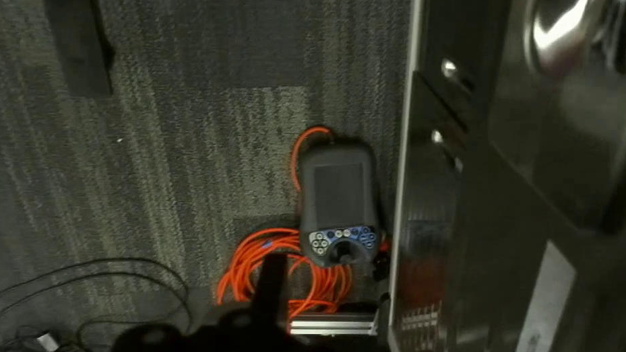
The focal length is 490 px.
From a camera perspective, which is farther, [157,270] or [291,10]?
[157,270]

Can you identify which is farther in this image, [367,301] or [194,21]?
[367,301]

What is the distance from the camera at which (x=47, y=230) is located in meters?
1.07

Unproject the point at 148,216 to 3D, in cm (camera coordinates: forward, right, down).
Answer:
(108.5, -35.8, 8.9)

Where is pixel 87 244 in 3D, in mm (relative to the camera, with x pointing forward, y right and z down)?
(1101, -498, 153)

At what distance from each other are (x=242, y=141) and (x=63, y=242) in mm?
462

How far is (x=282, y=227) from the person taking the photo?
44.81 inches

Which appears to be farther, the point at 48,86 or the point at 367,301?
the point at 367,301

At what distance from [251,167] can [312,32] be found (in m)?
0.31

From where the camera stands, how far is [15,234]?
41.95 inches

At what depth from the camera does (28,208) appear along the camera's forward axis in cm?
103.9

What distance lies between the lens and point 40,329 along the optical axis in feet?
3.96

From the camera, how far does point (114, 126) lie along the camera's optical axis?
0.97m

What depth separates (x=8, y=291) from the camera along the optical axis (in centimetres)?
113.9

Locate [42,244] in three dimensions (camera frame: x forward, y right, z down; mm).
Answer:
(1087, -588, 151)

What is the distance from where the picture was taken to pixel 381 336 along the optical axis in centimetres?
120.9

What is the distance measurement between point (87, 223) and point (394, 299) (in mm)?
676

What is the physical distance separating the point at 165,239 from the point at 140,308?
8.74 inches

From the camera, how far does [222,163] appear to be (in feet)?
3.42

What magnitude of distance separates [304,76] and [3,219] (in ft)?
2.27

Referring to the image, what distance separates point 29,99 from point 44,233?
0.31 metres
